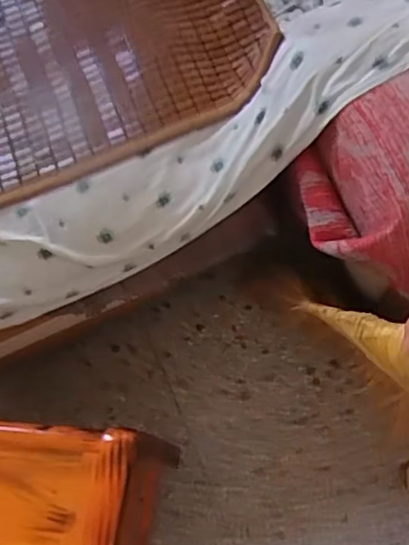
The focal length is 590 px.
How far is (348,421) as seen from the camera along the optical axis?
3.720ft

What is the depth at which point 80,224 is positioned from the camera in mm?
914

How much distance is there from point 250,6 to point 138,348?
2.314ft

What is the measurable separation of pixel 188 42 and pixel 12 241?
16.52 inches

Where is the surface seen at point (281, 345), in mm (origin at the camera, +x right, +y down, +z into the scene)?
(166, 151, 1213)

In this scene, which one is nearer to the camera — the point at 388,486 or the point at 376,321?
the point at 376,321

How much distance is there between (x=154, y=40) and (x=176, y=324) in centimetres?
57.6

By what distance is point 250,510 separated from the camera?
1.116 m

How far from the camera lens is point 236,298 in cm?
127.0

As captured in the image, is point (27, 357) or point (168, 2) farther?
point (27, 357)

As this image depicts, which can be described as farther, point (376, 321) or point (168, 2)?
point (168, 2)

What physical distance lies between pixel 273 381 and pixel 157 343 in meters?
0.261

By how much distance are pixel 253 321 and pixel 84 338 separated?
35.4 cm

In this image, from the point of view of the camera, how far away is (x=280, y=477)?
1.125m

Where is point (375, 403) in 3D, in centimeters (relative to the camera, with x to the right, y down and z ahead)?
(34.3, 26.1, 113.7)

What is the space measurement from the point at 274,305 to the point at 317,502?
400mm

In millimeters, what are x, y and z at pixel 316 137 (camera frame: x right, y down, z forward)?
(156, -183, 788)

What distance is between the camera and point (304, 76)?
788 millimetres

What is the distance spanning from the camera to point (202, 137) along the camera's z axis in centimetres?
91.2

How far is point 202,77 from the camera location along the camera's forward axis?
0.945 meters

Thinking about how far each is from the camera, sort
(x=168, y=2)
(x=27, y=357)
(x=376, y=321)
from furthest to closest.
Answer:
(x=27, y=357) → (x=168, y=2) → (x=376, y=321)

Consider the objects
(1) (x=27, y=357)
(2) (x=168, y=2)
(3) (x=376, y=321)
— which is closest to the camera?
(3) (x=376, y=321)

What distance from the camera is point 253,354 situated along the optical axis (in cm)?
121.6
